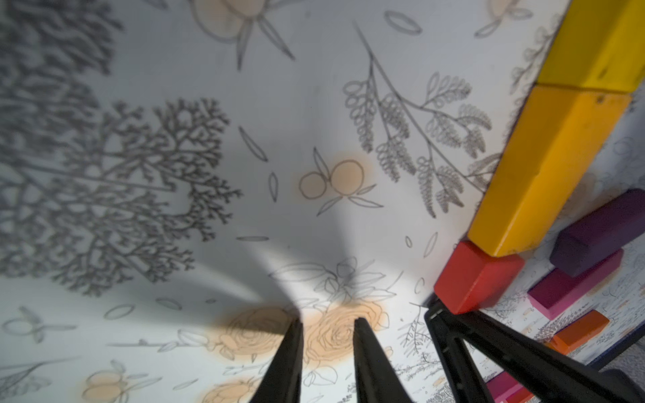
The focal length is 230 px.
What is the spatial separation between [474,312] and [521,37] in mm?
108

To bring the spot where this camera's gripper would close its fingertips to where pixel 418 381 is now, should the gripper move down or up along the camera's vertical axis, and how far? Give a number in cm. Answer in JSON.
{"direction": "down", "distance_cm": 8.4}

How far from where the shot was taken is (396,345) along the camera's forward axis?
0.443ft

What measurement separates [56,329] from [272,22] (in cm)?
9.2

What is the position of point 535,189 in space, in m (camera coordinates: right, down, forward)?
(0.074, -0.004, 0.080)

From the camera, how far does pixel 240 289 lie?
0.076m

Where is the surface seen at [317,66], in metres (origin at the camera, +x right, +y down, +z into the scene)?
(-0.002, -0.029, 0.053)

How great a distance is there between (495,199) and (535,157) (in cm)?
2.0

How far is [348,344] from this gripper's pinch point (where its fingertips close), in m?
0.030

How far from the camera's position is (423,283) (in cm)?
11.2

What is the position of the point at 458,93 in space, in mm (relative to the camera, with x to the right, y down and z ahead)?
(40, -30, 68)

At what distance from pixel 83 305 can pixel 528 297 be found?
251 mm

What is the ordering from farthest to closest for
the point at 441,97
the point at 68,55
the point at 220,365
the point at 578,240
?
the point at 578,240 → the point at 220,365 → the point at 441,97 → the point at 68,55

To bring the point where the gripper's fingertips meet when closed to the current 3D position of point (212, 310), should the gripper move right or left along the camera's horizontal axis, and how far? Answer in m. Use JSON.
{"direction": "left", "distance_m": 0.038}

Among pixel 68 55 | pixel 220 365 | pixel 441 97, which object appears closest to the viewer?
pixel 68 55

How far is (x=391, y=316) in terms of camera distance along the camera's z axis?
0.384 ft

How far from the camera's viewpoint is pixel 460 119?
0.073m

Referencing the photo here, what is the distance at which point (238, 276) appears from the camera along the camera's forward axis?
0.073 meters

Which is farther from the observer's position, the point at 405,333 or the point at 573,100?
the point at 405,333

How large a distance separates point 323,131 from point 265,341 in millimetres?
82

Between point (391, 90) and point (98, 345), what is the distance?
0.359ft

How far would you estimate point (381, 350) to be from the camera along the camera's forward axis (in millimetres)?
76

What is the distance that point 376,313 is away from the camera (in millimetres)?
111

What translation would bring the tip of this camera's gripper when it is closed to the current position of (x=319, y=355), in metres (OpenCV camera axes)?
(-0.003, 0.021, 0.016)

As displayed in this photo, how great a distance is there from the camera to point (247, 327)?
0.280 feet

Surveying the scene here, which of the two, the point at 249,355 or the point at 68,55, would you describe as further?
the point at 249,355

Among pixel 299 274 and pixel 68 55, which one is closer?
pixel 68 55
